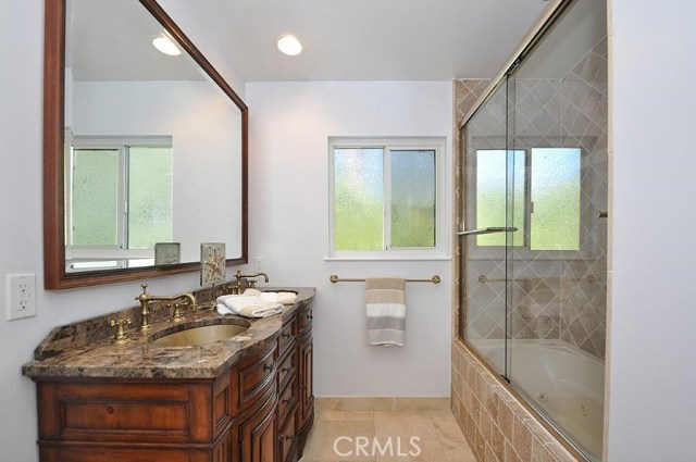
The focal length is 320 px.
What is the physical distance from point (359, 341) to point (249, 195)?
139 centimetres

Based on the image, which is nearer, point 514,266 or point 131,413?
point 131,413

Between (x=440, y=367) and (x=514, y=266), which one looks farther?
(x=440, y=367)

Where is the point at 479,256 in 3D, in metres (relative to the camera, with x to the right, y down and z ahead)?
(0.91, 0.17, 2.23)

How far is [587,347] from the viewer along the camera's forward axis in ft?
6.00

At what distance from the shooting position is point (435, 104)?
2.43 meters

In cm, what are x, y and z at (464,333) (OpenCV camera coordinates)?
(85, 74, 234)

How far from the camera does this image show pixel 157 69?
1.42 meters

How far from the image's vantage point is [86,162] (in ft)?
3.38

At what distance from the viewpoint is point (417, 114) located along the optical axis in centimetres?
243

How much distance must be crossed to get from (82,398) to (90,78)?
38.3 inches

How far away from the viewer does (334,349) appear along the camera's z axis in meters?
2.42

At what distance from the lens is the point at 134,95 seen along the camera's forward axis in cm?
126

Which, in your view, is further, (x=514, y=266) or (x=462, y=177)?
(x=462, y=177)

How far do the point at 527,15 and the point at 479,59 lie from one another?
381 millimetres

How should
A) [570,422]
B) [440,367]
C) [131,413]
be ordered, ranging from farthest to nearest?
[440,367] → [570,422] → [131,413]

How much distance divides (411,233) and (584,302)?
117 cm

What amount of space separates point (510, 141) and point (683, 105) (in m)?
1.27

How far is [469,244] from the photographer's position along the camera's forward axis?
90.8 inches

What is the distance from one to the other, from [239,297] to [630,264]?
146cm

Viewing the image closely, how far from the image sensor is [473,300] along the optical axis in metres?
2.29

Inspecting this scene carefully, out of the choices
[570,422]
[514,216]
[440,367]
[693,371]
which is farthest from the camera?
[440,367]

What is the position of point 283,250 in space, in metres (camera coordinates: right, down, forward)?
(-0.49, 0.15, 2.45)
